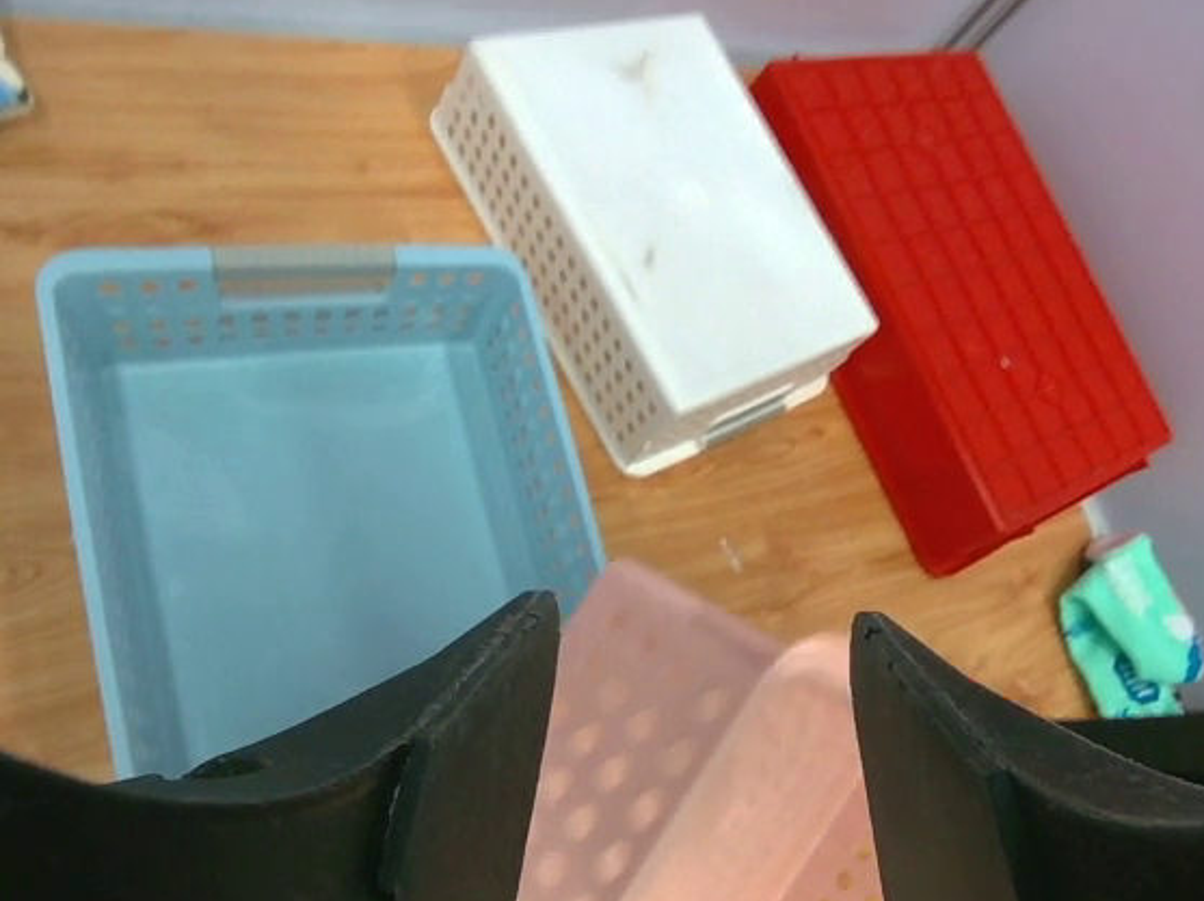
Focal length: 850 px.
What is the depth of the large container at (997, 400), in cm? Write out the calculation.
True size ≈ 40.2 cm
Edges: (827, 60), (1053, 512)
Size in the image = √((1053 − 827)² + (512 − 60)²) = 505 px
Distance from the camera = focal length × true size / size in the image = 850 × 40.2 / 505 = 67.7 cm
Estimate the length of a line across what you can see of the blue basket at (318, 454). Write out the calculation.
True size ≈ 20.9 cm
Edges: (73, 522), (569, 433)
Size in the image = √((569 − 73)² + (522 − 433)²) = 504 px
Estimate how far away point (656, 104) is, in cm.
56.4
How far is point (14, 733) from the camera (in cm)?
38.8
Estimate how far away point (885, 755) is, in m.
0.121
